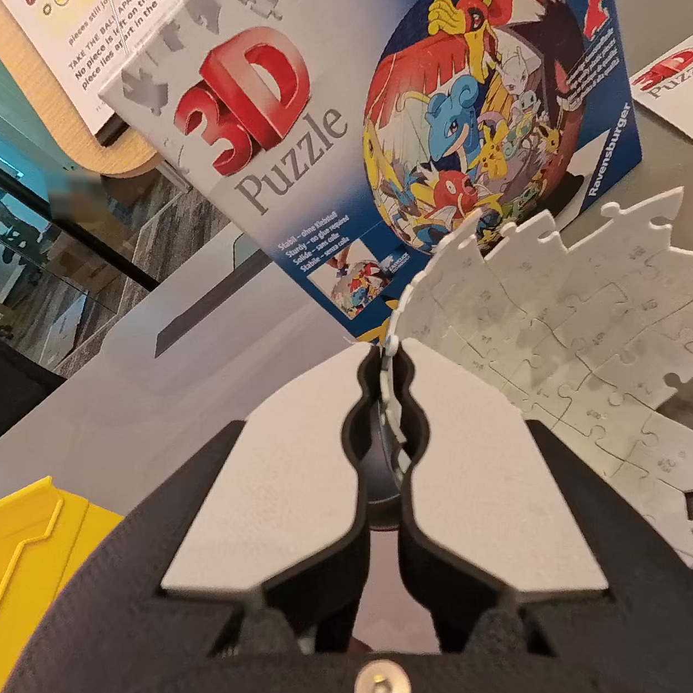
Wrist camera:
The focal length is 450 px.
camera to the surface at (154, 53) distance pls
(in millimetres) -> 166 mm.
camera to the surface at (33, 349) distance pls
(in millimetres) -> 4397 mm.
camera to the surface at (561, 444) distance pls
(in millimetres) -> 83 mm.
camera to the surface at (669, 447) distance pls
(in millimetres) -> 156 mm.
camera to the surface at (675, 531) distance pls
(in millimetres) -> 141 mm.
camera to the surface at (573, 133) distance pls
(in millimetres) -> 231 mm.
